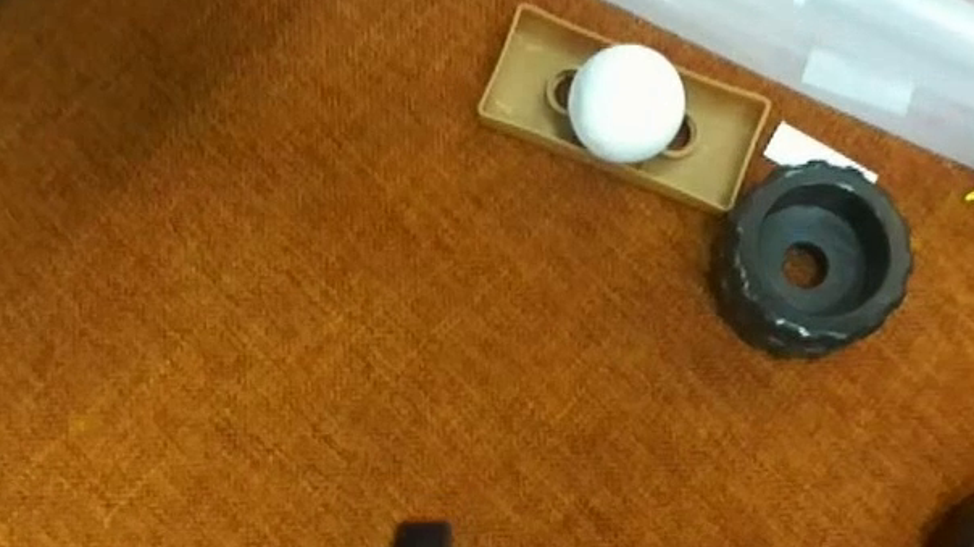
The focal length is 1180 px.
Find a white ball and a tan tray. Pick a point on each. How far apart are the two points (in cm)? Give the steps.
White ball: pixel (626, 104), depth ~ 35.5 cm
Tan tray: pixel (715, 136), depth ~ 38.5 cm
Offset in the image plane ~ 3.0 cm
Depth offset = 38.5 - 35.5 = 3.0 cm
Distance = sqrt(offset in the image plane**2 + depth offset**2) = sqrt(3.0**2 + 3.0**2) = 4.2 cm
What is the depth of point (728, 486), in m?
0.373
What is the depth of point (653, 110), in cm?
35.7
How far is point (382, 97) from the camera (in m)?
0.382
